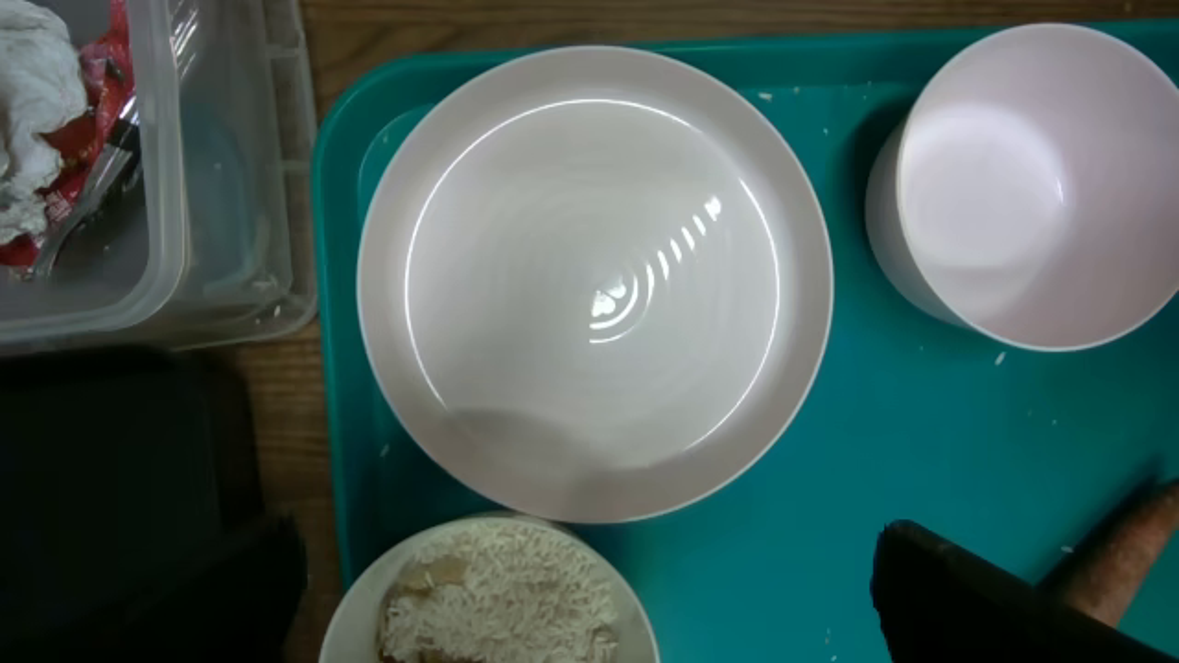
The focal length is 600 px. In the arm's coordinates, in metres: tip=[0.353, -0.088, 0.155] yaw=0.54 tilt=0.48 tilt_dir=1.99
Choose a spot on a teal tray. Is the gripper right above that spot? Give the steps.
Teal tray: pixel (988, 448)
Where the gripper would land: (565, 420)
Error right in the picture ≈ 0.189 m
Error up in the picture ≈ -0.013 m
Picture right, in the arm's axes = (cos(yaw), sin(yaw)) = (cos(0.54), sin(0.54)) = (0.858, 0.514)
Picture up, in the arm's axes = (-sin(yaw), cos(yaw)) = (-0.514, 0.858)
Move = error right × picture right + error up × picture up = 0.189 × (0.858, 0.514) + (-0.013) × (-0.514, 0.858) = (0.169, 0.086) m
New position = tip + move = (0.353, -0.088) + (0.169, 0.086) = (0.522, -0.002) m
Length of the move = √(0.169² + 0.086²) = 0.190 m
Lined up (within 0.02 m)? 0.190 ≥ 0.02, so no
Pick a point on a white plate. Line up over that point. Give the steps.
White plate: pixel (595, 275)
Where the gripper would land: (565, 420)
Error right in the picture ≈ 0.013 m
Error up in the picture ≈ 0.060 m
Picture right, in the arm's axes = (cos(yaw), sin(yaw)) = (cos(0.54), sin(0.54)) = (0.858, 0.514)
Picture up, in the arm's axes = (-sin(yaw), cos(yaw)) = (-0.514, 0.858)
Move = error right × picture right + error up × picture up = 0.013 × (0.858, 0.514) + 0.060 × (-0.514, 0.858) = (-0.020, 0.058) m
New position = tip + move = (0.353, -0.088) + (-0.020, 0.058) = (0.333, -0.030) m
Length of the move = √((-0.020)² + 0.058²) = 0.061 m
Lined up before moving (within 0.02 m)? 0.061 ≥ 0.02, so no
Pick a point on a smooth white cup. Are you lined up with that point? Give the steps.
Smooth white cup: pixel (1021, 210)
Where the gripper would land: (565, 420)
Error right in the picture ≈ 0.199 m
Error up in the picture ≈ 0.092 m
Picture right, in the arm's axes = (cos(yaw), sin(yaw)) = (cos(0.54), sin(0.54)) = (0.858, 0.514)
Picture up, in the arm's axes = (-sin(yaw), cos(yaw)) = (-0.514, 0.858)
Move = error right × picture right + error up × picture up = 0.199 × (0.858, 0.514) + 0.092 × (-0.514, 0.858) = (0.123, 0.181) m
New position = tip + move = (0.353, -0.088) + (0.123, 0.181) = (0.476, 0.093) m
Length of the move = √(0.123² + 0.181²) = 0.219 m
Lined up (within 0.02 m)? 0.219 ≥ 0.02, so no
